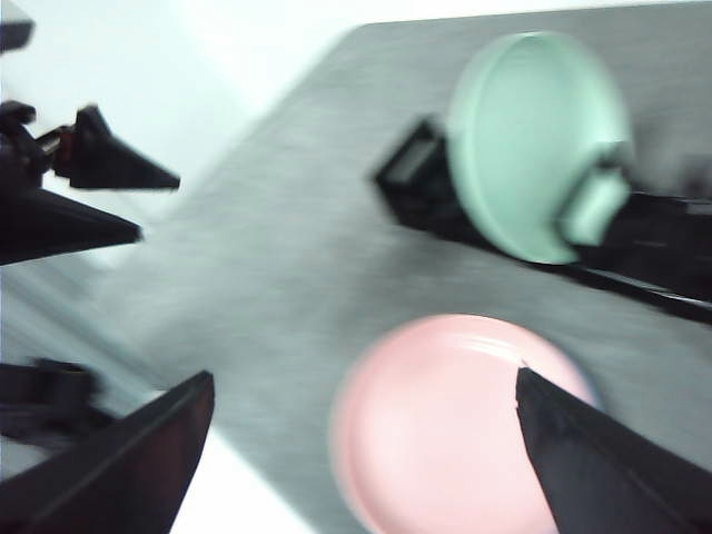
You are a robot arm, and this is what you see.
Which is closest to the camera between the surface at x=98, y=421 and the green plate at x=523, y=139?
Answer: green plate at x=523, y=139
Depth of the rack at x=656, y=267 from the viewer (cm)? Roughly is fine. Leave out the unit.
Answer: 41
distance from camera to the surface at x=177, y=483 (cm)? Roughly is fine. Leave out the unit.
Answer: 10
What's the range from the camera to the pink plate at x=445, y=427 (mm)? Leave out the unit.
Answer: 424
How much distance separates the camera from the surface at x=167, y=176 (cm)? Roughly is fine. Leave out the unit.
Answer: 34
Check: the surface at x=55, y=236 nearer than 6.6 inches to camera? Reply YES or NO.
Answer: NO
